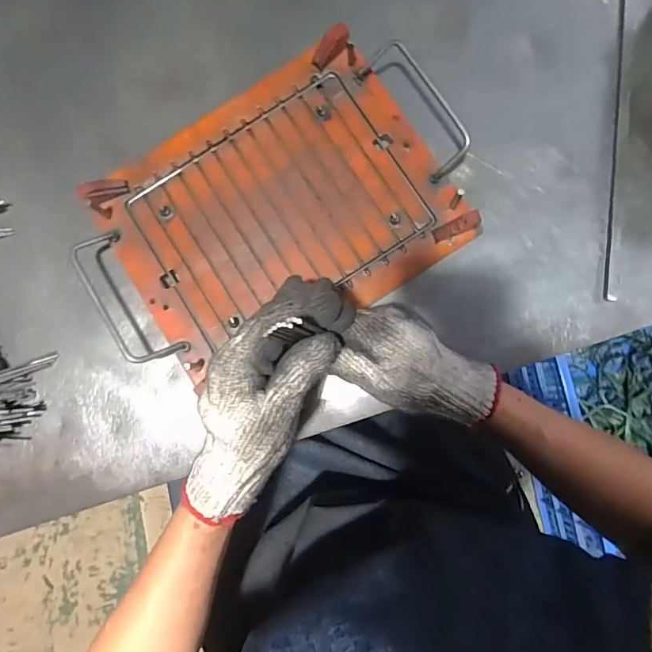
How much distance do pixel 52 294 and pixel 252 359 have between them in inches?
11.92

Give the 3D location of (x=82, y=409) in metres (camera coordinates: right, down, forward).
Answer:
(-0.235, 0.081, 0.442)

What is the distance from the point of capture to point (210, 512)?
294mm

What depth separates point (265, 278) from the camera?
16.87 inches

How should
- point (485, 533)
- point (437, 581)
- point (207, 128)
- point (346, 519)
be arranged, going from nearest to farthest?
point (437, 581) → point (485, 533) → point (346, 519) → point (207, 128)

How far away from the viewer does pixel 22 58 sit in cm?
50.0

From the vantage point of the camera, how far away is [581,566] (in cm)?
27.1

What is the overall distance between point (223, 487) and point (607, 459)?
0.913 ft

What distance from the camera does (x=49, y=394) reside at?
1.470 feet

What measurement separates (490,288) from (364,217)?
13.8cm

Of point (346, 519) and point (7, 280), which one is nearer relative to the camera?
point (346, 519)

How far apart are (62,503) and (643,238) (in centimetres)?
60.8

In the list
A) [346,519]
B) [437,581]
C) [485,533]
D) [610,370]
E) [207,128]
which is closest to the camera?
[437,581]

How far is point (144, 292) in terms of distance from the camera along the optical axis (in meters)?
0.438

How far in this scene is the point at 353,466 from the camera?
0.486 m

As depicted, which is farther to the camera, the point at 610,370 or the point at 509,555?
the point at 610,370

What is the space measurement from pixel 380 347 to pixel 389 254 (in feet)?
0.474

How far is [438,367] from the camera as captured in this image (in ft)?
1.050

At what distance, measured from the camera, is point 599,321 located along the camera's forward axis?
41.7 centimetres

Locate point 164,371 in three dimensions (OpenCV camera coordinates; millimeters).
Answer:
(-156, 43, 439)

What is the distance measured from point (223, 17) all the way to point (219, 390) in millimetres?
427

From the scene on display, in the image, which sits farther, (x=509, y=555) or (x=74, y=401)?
(x=74, y=401)

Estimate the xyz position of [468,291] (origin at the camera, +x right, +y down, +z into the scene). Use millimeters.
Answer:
(136, -33, 424)
